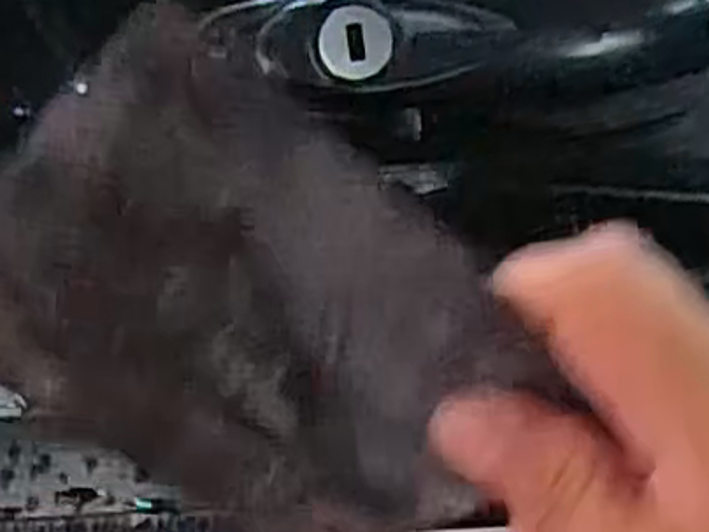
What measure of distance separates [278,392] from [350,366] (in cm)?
1.8

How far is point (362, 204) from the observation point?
0.663 feet

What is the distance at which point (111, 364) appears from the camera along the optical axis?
23.0 cm

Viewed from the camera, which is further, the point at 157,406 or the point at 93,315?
the point at 157,406

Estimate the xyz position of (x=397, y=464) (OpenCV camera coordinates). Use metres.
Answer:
(0.010, 0.044, 0.258)

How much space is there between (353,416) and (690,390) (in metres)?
0.073

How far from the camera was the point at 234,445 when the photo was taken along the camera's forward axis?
0.830 feet

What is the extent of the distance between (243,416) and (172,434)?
0.018m

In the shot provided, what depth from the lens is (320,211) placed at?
20.1 centimetres

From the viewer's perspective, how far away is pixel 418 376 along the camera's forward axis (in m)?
0.233

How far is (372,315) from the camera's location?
220mm

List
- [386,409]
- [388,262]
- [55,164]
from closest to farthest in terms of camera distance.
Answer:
[55,164], [388,262], [386,409]

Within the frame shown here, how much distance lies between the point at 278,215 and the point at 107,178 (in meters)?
0.030

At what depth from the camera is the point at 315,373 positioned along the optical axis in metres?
0.234

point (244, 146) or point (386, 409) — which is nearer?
point (244, 146)

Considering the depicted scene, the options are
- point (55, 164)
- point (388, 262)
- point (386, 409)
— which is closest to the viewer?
point (55, 164)

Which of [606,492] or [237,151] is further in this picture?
[606,492]

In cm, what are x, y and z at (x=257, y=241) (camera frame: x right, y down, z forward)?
(-1.7, -0.4, 20.5)

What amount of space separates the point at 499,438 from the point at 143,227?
0.084 meters

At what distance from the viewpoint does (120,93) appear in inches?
7.04

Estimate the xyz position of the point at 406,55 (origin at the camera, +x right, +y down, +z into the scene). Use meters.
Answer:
(0.011, -0.047, 0.261)

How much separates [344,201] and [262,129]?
0.021 meters

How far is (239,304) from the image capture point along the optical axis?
219 millimetres
